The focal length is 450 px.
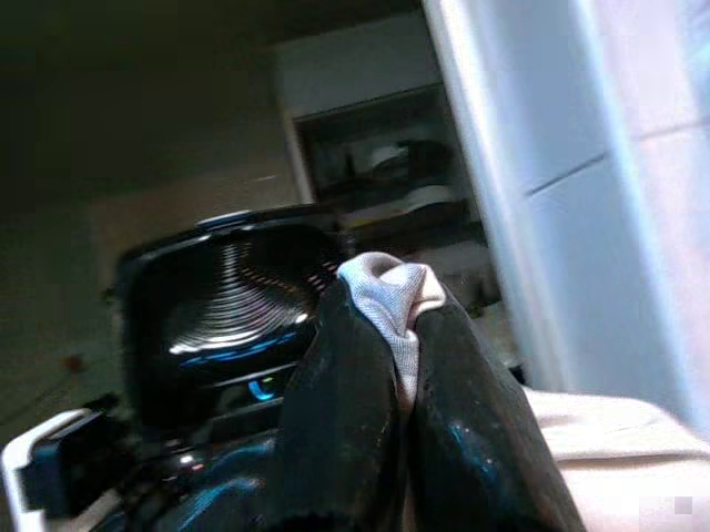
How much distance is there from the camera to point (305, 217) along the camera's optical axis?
895 millimetres

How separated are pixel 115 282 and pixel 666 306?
88.6 centimetres

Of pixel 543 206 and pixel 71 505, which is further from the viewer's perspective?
pixel 543 206

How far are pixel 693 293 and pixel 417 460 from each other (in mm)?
279

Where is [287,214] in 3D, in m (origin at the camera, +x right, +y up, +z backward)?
(-0.134, 0.092, -0.896)

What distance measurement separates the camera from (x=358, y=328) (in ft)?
0.23

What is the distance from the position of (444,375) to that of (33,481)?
22.6 centimetres

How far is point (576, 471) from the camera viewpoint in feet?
0.29

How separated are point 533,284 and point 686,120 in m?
0.18

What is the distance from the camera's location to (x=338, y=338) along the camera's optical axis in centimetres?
6.8

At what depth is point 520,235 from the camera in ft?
1.38

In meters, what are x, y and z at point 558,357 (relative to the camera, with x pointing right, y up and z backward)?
(0.182, -0.087, -0.400)

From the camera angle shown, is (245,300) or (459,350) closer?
(459,350)

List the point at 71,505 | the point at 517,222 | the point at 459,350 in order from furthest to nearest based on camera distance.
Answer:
the point at 517,222, the point at 71,505, the point at 459,350

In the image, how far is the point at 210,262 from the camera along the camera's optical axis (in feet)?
2.85

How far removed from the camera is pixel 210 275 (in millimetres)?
864

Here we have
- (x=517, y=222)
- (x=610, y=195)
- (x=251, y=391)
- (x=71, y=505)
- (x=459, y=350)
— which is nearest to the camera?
(x=459, y=350)

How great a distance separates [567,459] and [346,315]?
5.4 cm

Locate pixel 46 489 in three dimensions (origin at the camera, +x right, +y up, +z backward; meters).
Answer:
(-0.139, -0.103, -0.202)

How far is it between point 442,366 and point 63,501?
0.723 ft

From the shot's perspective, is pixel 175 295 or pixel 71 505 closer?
pixel 71 505

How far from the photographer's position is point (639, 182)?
0.906ft

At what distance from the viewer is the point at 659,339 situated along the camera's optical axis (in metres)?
0.27
